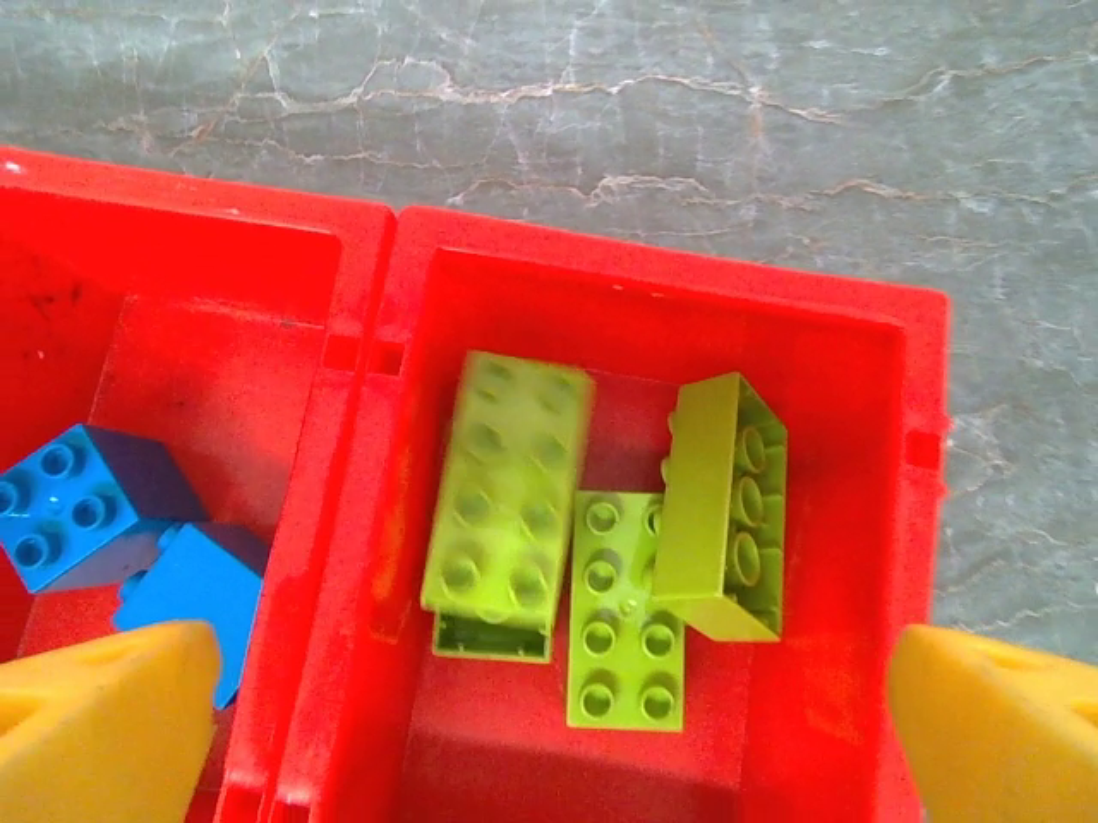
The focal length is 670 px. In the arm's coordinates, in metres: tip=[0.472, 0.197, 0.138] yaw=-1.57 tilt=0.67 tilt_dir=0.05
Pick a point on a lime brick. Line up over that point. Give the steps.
Lime brick: at (627, 643)
Going straight down, the gripper lands at: (569, 606)
Gap right in the image ~ 0.016 m
Gap up in the image ~ -0.010 m
Image right, in the arm's axes = (cos(yaw), sin(yaw)) = (cos(-1.57), sin(-1.57)) = (0.001, -1.000)
Image up, in the arm's axes = (-sin(yaw), cos(yaw)) = (1.000, 0.001)
Move = gap right * image right + gap up * image up = 0.016 * (0.001, -1.000) + (-0.010) * (1.000, 0.001) = (-0.010, -0.016) m
Target = tip + move = (0.472, 0.197) + (-0.010, -0.016) = (0.462, 0.181) m
Distance to move = sqrt((-0.010)**2 + (-0.016)**2) = 0.019 m
Lined up before moving (within 0.02 m)? 0.019 < 0.02, so yes
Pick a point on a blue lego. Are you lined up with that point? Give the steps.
Blue lego: at (90, 504)
Going straight down, the gripper lands at: (569, 606)
Gap right in the image ~ -0.122 m
Gap up in the image ~ 0.025 m
Image right, in the arm's axes = (cos(yaw), sin(yaw)) = (cos(-1.57), sin(-1.57)) = (0.001, -1.000)
Image up, in the arm's axes = (-sin(yaw), cos(yaw)) = (1.000, 0.001)
Move = gap right * image right + gap up * image up = -0.122 * (0.001, -1.000) + 0.025 * (1.000, 0.001) = (0.025, 0.122) m
Target = tip + move = (0.472, 0.197) + (0.025, 0.122) = (0.497, 0.319) m
Distance to move = sqrt(0.025**2 + 0.122**2) = 0.125 m
Lined up (within 0.02 m)? 0.125 >= 0.02, so no
